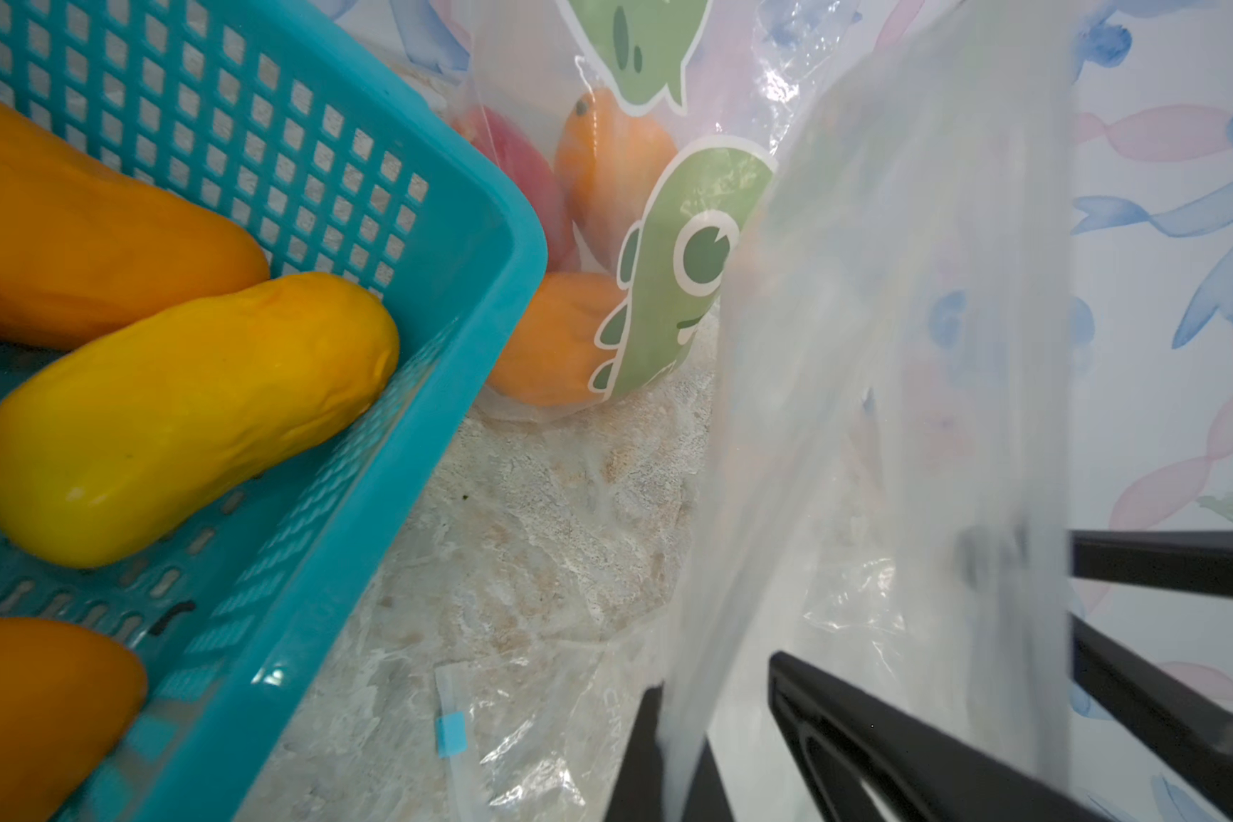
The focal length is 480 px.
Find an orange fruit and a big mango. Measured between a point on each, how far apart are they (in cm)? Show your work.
Orange fruit: pixel (616, 149), depth ≈ 19.2 cm
Big mango: pixel (179, 404), depth ≈ 14.2 cm
Offset across the image ≈ 15.9 cm
Depth offset = 19.2 - 14.2 = 5.0 cm
Straight-line distance = √(offset across the image² + depth offset²) = √(15.9² + 5.0²) = 16.7 cm
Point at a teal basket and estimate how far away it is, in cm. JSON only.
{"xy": [226, 99], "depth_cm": 17.1}
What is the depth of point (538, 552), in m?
0.250
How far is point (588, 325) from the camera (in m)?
0.229
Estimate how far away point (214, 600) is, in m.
0.166
